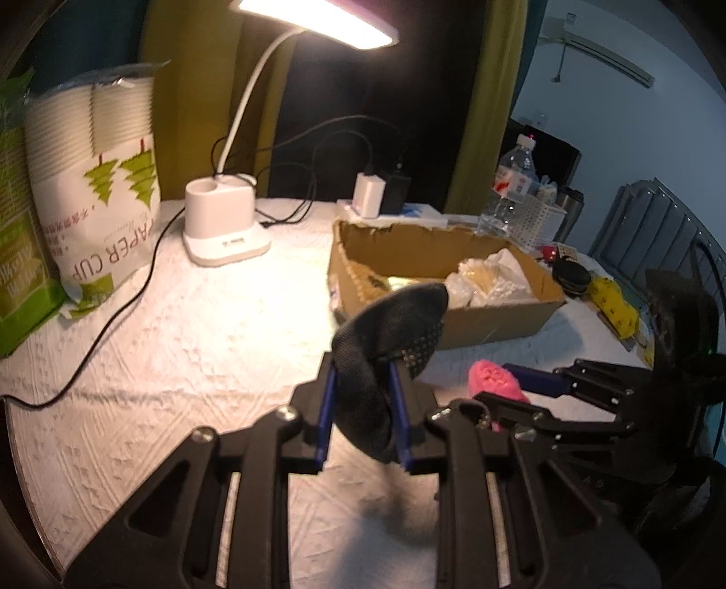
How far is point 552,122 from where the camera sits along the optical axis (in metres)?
1.418

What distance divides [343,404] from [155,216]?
281 millimetres

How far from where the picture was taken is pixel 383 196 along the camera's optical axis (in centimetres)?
40.2

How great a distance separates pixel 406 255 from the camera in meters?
0.321

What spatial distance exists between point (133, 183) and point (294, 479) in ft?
0.944

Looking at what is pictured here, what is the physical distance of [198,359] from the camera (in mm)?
190

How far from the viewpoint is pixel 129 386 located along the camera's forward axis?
14.9 cm

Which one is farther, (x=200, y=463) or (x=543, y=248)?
(x=543, y=248)

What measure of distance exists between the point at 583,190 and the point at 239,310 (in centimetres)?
232.5

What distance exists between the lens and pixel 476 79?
0.749 metres

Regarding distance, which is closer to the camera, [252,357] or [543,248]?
[252,357]

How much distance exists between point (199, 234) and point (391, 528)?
34.4 cm

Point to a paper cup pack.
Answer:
(100, 181)

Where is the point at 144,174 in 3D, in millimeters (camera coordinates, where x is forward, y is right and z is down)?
(196, -214, -117)

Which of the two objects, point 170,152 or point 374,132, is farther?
point 374,132

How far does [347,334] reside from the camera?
0.360 feet

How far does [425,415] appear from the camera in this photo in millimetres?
80

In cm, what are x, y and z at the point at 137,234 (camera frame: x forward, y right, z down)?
(21.2, -22.7, -6.0)

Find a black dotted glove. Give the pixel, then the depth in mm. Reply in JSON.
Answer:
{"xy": [386, 335], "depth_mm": 116}
